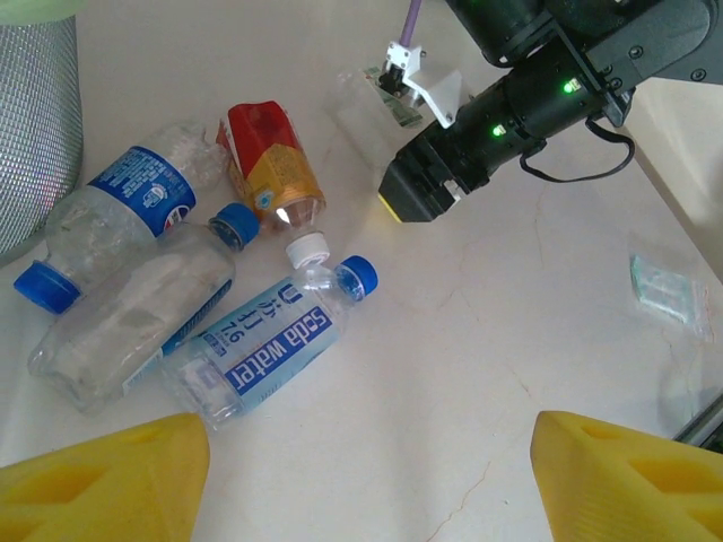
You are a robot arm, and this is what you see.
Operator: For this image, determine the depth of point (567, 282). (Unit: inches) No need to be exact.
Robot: 19 inches
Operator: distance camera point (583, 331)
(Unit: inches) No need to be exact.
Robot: 18 inches
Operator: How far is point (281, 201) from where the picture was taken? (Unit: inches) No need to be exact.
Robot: 13 inches
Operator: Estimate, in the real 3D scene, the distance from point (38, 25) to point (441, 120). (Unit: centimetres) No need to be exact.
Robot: 26 centimetres
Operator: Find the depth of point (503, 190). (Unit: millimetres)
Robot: 516 millimetres
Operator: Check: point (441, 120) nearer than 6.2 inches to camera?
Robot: no
